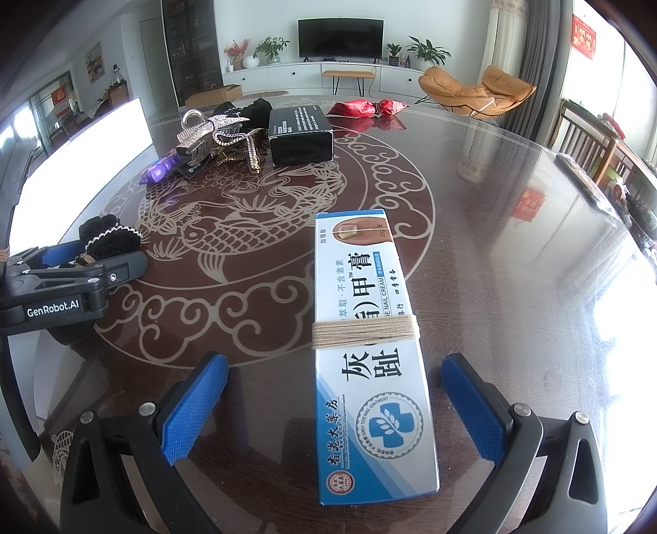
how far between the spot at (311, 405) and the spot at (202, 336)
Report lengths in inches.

2.6 in

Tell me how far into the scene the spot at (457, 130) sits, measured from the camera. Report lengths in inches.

12.1 in

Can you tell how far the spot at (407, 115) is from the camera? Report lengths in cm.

32.7 cm

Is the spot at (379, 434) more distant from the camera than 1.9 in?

yes

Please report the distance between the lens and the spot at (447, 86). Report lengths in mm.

1389 mm

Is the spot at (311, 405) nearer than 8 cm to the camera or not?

no

